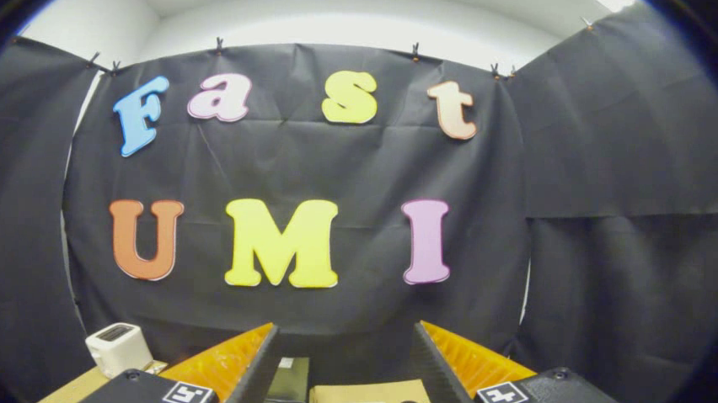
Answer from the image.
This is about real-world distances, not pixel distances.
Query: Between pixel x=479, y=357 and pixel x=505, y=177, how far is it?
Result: 92.8 cm
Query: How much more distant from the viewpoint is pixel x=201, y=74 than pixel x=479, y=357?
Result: 72.7 cm
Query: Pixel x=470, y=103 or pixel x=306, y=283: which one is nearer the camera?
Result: Pixel x=306, y=283
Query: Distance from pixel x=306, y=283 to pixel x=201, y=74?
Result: 98.6 cm
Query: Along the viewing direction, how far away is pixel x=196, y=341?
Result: 65.8 cm
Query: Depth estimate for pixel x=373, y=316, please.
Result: 77.3 cm
